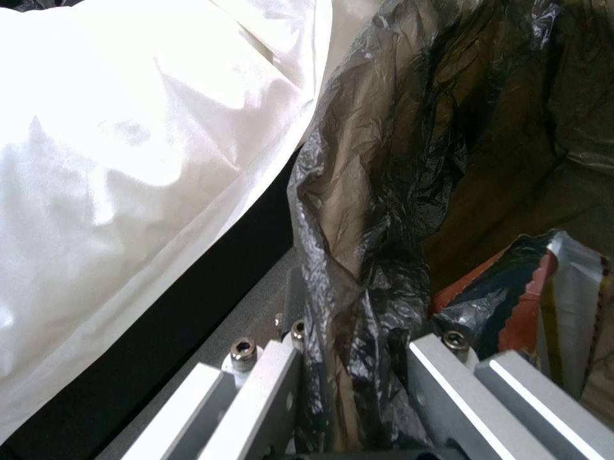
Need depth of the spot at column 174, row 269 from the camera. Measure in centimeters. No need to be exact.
37

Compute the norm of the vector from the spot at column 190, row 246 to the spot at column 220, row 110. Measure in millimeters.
125

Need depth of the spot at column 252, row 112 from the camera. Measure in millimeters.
380

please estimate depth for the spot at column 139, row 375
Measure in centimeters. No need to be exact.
40

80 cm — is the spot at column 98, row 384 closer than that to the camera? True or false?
True.

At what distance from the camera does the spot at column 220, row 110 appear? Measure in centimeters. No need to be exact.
36

